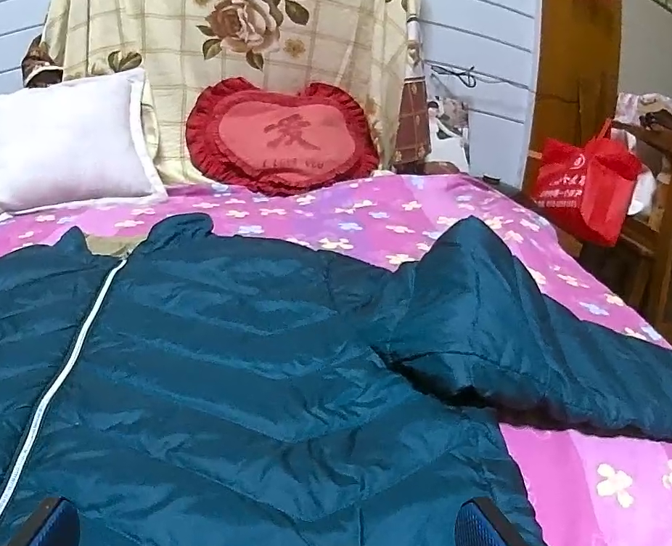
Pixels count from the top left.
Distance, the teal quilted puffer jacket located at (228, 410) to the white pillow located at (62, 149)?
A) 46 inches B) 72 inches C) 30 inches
C
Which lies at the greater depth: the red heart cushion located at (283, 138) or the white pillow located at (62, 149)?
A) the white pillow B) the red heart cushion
B
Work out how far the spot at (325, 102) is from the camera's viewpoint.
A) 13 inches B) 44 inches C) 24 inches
B
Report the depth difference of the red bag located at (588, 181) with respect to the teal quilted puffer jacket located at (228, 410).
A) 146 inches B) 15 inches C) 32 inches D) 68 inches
C
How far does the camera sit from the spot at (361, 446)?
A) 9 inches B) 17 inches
A
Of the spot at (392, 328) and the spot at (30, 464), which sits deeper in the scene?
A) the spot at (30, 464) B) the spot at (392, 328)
B
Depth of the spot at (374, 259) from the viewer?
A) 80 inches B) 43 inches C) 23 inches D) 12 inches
C
